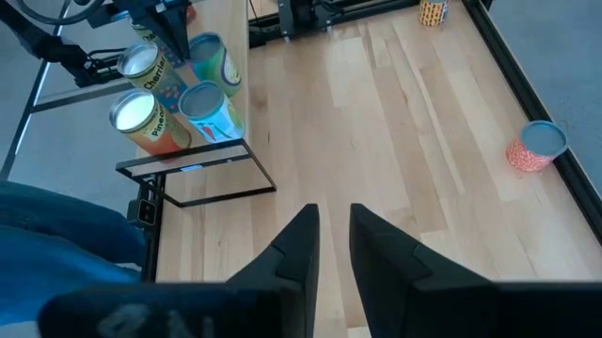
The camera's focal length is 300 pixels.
true width of the green can at column 213, row 67 (millimetres): 55
distant one of the black bar at column 584, row 192, the orange can at column 141, row 117: black bar
the orange can at column 141, row 117 est. width (millimetres): 59
